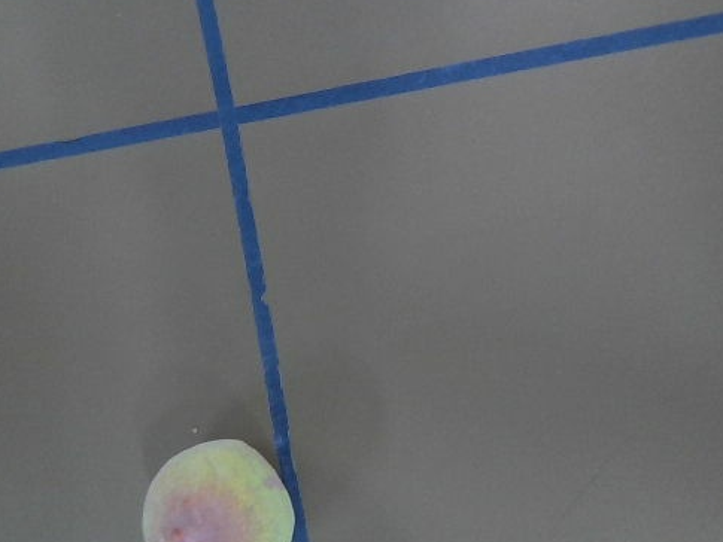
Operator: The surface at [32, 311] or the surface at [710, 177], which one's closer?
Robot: The surface at [710, 177].
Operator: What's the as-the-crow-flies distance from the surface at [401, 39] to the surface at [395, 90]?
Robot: 0.027m.
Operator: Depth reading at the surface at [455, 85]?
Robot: 0.358m.
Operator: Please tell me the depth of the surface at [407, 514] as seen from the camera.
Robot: 0.389m.
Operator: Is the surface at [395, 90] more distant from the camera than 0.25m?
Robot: Yes.
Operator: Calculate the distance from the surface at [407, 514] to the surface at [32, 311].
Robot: 0.249m.
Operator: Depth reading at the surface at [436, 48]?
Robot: 0.357m.
